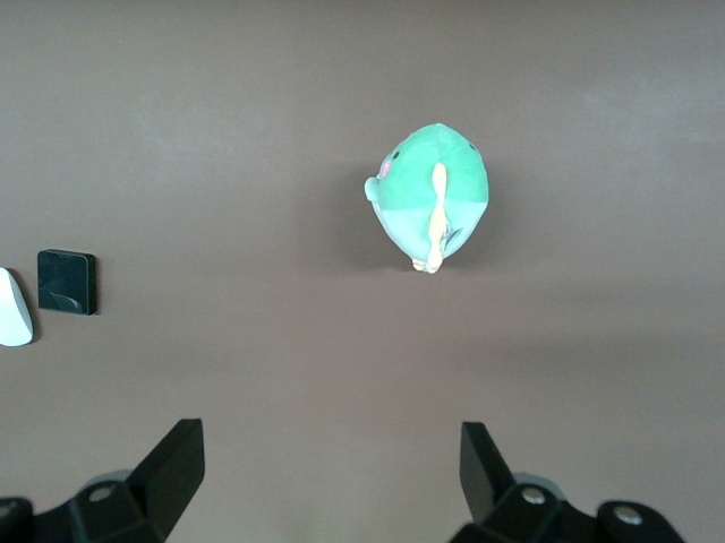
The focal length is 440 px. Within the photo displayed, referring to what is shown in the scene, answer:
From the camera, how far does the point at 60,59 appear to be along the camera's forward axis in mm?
555

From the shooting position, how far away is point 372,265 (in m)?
0.578

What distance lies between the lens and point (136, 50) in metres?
0.548

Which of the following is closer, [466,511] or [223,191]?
[223,191]

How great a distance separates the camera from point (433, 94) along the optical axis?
535 millimetres

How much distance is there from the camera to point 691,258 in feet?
1.802

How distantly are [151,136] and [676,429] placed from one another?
2.637ft

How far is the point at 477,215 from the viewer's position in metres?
0.397

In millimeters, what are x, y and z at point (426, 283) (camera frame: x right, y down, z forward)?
(80, 13, 577)

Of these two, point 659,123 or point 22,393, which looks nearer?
point 659,123

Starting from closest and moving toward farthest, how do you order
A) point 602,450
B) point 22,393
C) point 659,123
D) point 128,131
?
point 659,123
point 128,131
point 602,450
point 22,393

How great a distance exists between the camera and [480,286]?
573 millimetres

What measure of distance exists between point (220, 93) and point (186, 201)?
5.76 inches

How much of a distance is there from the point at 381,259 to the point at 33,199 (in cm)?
48.1

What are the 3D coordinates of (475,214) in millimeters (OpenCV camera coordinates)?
(98, -53, 393)

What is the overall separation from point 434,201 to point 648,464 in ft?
1.701

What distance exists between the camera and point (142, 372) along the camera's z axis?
2.063 feet

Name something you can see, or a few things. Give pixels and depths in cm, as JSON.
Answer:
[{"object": "phone", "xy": [67, 282], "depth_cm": 59.7}, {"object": "mouse", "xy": [14, 309], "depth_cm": 60.5}]
